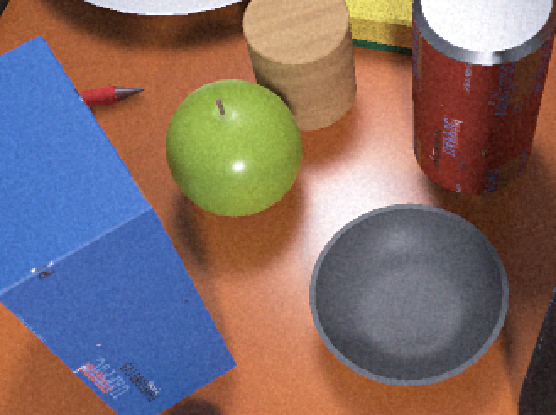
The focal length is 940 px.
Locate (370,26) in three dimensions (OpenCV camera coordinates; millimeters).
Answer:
(54, -104, 554)

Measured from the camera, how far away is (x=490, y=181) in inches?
19.73

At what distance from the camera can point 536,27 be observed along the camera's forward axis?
1.362ft

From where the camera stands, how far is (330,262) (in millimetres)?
486

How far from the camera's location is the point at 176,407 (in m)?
0.48

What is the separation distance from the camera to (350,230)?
0.49 m

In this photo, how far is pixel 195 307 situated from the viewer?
41.3 cm

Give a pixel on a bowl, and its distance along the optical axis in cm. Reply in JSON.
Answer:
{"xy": [408, 294], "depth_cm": 48.9}

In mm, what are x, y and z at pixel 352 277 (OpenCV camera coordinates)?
(39, 37, 494)

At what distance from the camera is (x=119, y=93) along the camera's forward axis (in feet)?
1.87

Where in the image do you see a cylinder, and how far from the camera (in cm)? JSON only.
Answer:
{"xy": [303, 49], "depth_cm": 50.1}

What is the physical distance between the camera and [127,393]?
44.2cm
